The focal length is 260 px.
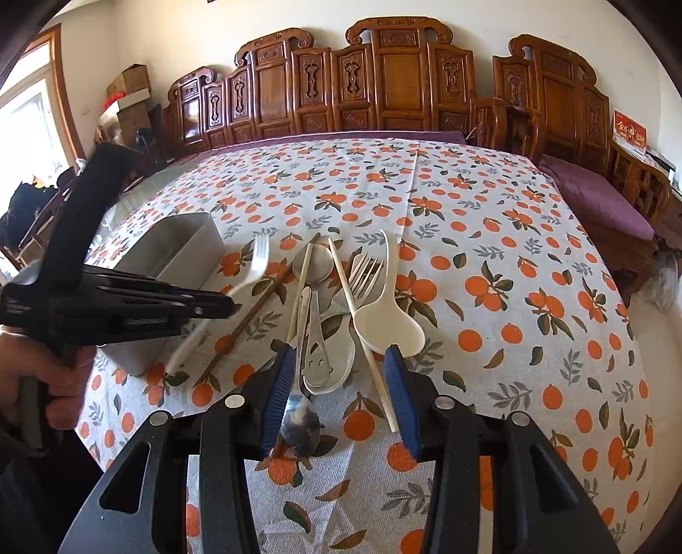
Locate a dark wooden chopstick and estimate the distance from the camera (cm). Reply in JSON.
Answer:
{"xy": [255, 310], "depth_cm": 23.9}

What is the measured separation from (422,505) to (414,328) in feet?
0.427

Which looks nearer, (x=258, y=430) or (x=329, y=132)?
(x=258, y=430)

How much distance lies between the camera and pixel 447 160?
0.460m

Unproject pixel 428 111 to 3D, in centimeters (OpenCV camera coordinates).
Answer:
(41.6, -82.3, 97.5)

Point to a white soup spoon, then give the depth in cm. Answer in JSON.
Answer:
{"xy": [390, 323], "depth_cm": 19.7}

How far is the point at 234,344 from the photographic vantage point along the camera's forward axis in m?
0.214

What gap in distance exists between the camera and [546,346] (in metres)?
0.169

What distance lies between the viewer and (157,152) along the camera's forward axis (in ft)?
4.748

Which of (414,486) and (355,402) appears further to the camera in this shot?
(355,402)

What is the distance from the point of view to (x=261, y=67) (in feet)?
3.470

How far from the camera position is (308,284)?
0.831ft

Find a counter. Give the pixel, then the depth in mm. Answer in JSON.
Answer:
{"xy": [511, 238], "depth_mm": 270}

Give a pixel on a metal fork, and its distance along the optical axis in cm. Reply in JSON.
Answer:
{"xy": [365, 270], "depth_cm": 25.3}

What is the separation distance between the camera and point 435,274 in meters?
0.243

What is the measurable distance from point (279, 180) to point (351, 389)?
0.413 m

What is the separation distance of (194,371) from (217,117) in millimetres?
1748

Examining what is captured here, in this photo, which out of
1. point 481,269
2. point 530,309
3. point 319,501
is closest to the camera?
point 319,501

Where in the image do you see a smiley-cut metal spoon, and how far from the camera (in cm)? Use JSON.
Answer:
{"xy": [315, 358], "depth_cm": 18.5}

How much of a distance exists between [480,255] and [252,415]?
269 mm

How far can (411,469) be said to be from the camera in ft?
0.427

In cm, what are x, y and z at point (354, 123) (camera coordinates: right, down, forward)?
(7.6, -82.0, 112.5)

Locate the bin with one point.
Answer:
[179, 252]
